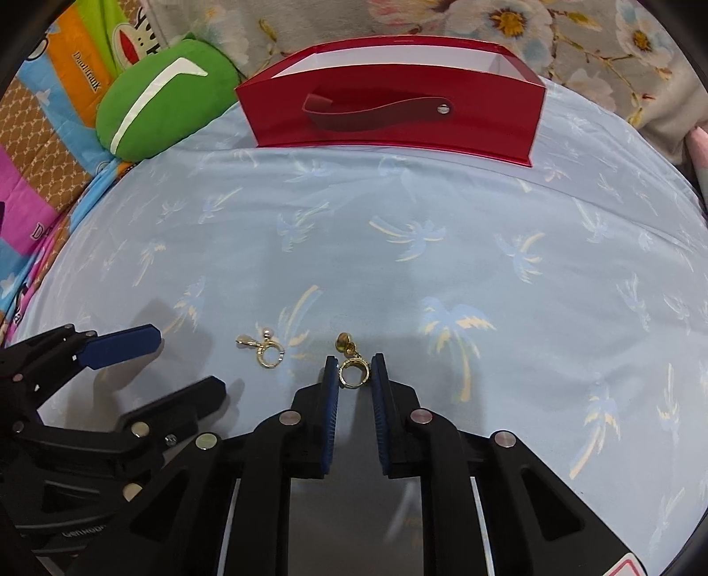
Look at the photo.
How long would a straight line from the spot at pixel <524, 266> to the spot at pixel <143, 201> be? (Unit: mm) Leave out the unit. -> 443
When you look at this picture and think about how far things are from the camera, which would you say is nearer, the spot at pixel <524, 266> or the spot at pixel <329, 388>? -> spot at pixel <329, 388>
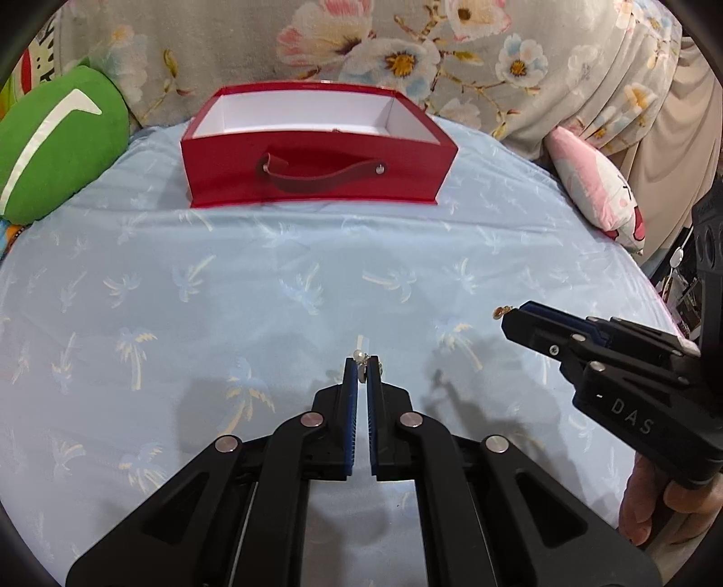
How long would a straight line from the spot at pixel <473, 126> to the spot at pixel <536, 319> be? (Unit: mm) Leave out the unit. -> 691
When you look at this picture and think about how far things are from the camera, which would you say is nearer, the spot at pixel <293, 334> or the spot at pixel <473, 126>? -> spot at pixel <293, 334>
